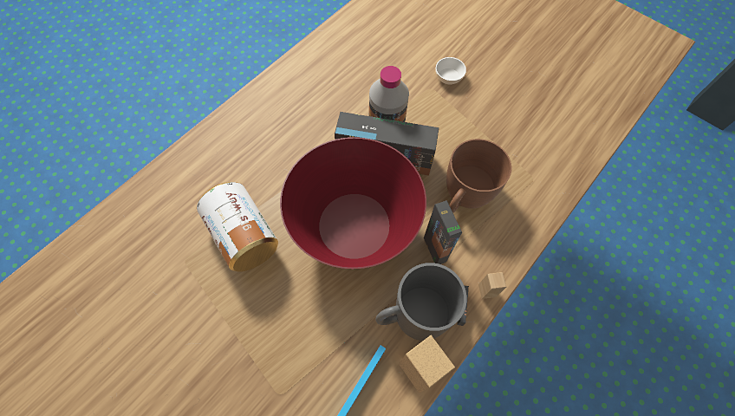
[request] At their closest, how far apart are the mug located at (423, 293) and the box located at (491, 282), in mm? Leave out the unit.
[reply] 47
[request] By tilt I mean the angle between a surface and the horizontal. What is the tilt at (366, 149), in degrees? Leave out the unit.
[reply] 67
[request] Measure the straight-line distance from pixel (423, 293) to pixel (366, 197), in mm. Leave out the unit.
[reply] 171
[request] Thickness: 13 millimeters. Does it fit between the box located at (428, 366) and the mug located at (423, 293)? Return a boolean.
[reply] false
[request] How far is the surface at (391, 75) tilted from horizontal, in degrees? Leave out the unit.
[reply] 0
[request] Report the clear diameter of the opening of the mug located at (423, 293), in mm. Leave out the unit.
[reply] 76
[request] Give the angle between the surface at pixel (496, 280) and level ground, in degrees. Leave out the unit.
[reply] 0
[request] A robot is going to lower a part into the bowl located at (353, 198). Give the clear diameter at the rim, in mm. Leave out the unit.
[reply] 189
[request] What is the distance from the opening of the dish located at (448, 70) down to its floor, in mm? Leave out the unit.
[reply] 18
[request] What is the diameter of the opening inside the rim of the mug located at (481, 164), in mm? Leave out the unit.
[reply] 84
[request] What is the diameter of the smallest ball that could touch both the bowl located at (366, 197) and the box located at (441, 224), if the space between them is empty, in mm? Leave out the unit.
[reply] 8
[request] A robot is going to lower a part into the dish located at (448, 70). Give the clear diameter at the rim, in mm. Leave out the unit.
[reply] 50
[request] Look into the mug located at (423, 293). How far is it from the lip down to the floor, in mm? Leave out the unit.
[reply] 91
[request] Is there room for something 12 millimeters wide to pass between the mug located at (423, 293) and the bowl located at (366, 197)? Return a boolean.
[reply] true
